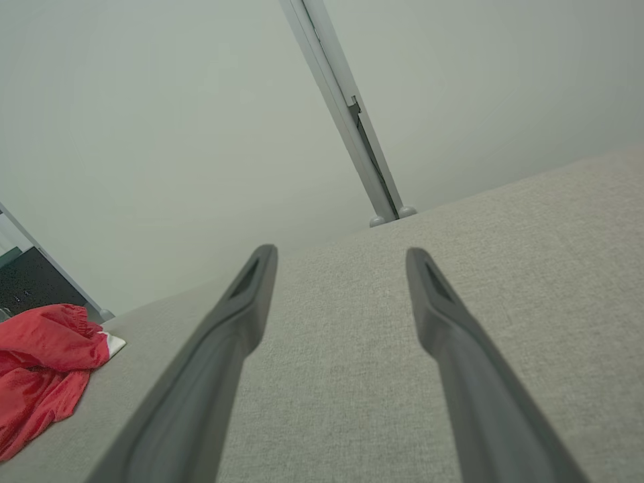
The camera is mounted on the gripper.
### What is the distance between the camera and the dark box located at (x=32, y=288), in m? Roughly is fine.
approx. 1.85 m

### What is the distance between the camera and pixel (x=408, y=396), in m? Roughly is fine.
approx. 0.21 m

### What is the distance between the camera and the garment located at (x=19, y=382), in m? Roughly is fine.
approx. 0.40 m

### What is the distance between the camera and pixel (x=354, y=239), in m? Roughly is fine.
approx. 0.43 m

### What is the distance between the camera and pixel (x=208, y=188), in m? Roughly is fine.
approx. 0.78 m

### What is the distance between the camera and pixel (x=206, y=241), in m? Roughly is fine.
approx. 0.86 m

